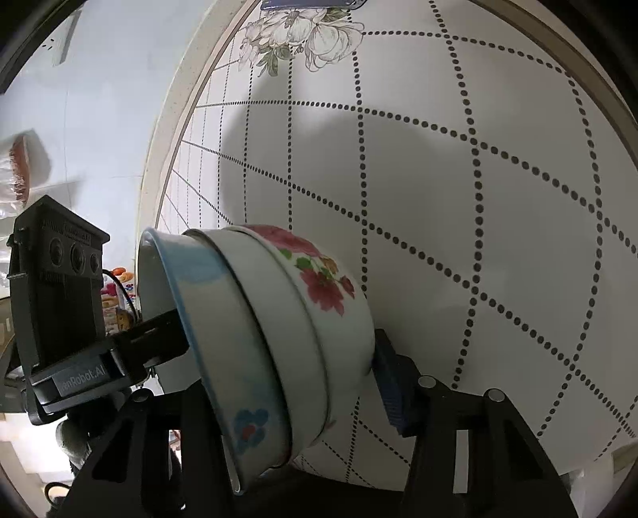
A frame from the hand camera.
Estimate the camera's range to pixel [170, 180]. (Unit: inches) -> 14.9 inches
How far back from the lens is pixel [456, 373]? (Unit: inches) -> 3.8 inches
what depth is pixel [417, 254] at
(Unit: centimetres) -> 10.5 centimetres
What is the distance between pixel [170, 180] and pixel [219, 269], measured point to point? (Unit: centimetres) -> 43.1 centimetres
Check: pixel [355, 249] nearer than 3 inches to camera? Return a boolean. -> false
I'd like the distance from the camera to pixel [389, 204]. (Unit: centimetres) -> 11.1 centimetres
